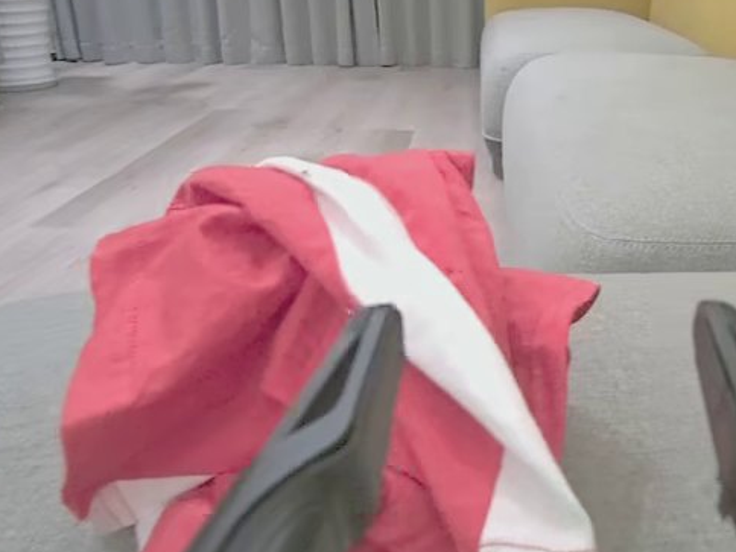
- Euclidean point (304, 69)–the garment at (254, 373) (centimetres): 353
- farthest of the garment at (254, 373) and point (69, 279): point (69, 279)
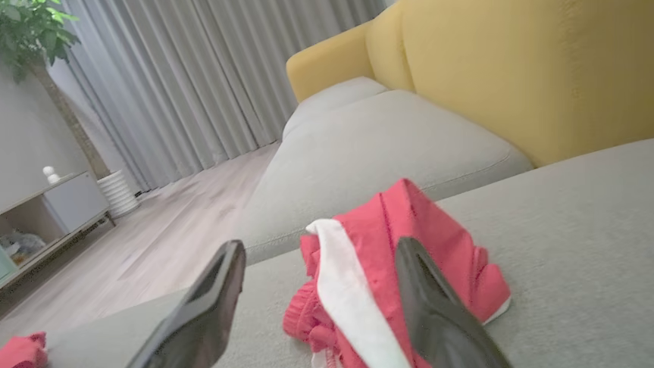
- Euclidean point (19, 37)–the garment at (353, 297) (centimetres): 364
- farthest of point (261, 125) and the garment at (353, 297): point (261, 125)
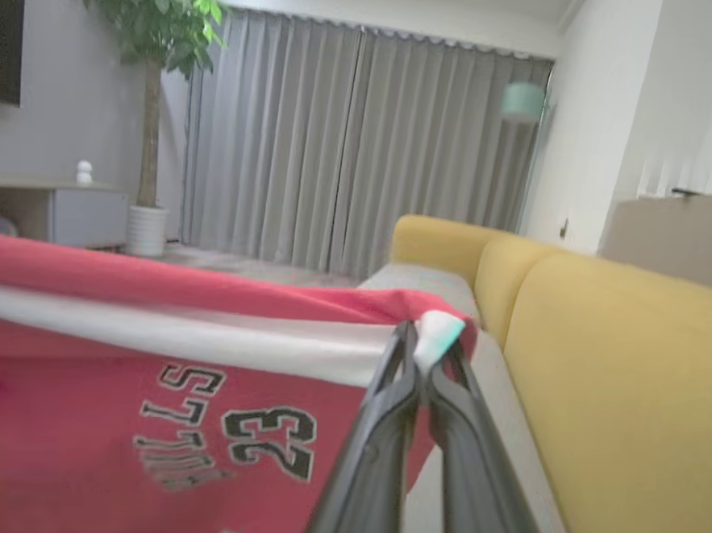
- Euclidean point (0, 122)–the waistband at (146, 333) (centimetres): 296
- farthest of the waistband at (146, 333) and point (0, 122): point (0, 122)
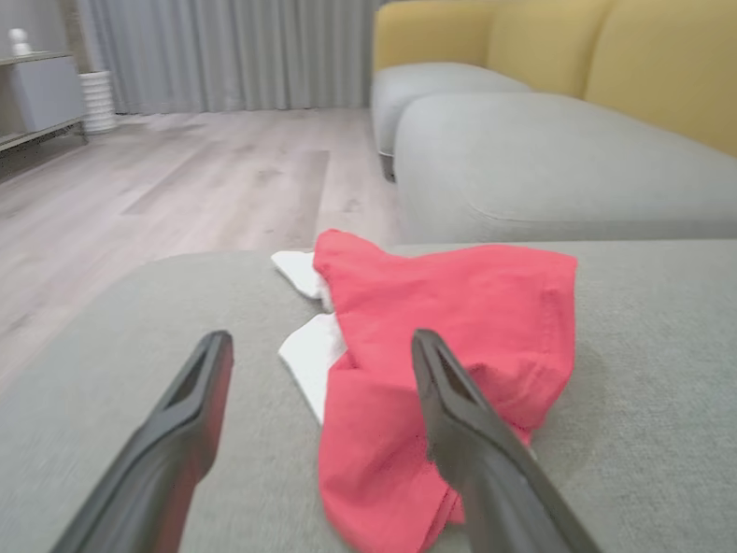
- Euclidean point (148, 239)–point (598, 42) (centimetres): 155
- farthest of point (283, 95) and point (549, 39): point (283, 95)
